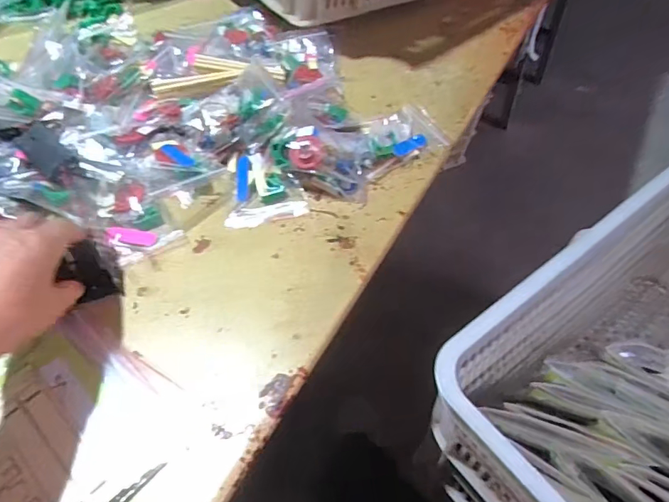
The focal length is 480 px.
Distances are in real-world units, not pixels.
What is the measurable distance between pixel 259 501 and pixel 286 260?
65.4 cm

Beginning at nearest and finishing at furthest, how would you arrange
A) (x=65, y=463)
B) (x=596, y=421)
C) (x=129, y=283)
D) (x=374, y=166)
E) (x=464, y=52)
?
(x=65, y=463) → (x=129, y=283) → (x=374, y=166) → (x=596, y=421) → (x=464, y=52)

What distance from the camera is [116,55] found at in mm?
623

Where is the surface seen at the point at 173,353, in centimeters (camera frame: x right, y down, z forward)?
(-12.3, 7.8, 36.8)

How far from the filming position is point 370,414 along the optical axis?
1.876 m

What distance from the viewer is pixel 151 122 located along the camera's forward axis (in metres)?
0.498

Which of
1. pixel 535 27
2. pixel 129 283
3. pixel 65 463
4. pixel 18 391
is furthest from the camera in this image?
pixel 535 27

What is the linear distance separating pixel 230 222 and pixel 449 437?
322mm

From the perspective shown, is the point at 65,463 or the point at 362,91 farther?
the point at 362,91

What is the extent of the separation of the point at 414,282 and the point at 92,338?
179.3cm

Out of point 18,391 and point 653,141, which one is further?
point 653,141

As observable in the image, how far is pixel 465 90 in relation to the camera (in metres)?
0.556

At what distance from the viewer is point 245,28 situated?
639mm

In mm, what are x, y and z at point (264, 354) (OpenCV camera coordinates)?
(-53, 79, 364)

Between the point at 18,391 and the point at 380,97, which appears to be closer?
the point at 18,391

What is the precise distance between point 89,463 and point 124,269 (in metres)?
0.164

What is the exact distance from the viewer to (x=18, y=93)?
1.533 ft

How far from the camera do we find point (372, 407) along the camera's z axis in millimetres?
1937

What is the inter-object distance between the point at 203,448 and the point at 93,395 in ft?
0.301

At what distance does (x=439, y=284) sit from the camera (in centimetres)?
206.9

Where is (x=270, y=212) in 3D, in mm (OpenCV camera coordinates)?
(-61, -37, 458)

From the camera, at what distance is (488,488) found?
1.588 ft

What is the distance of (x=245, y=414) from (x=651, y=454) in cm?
43.7
